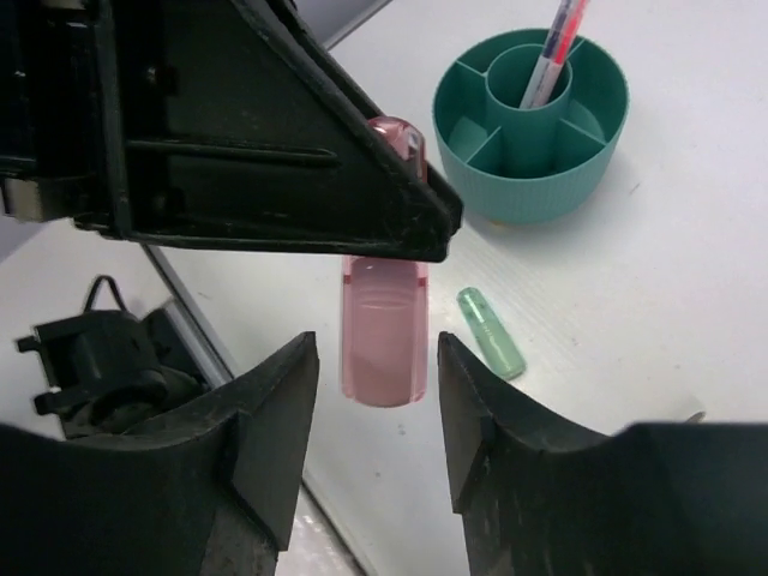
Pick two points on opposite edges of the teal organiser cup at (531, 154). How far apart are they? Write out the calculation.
True size ≈ 16.2 cm
Endpoints: (531, 30), (531, 222)
Apparent size = 222 − 30 = 192 px
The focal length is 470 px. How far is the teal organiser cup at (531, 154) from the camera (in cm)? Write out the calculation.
Distance = focal length × true size ÷ apparent size = 470 × 16.2 ÷ 192 = 39.7 cm
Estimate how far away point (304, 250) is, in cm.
12.4
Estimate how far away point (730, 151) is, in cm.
41.5
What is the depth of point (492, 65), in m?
0.354
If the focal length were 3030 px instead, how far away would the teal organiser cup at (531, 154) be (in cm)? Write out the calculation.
Distance = focal length × true size ÷ apparent size = 3030 × 16.2 ÷ 192 = 255.7 cm
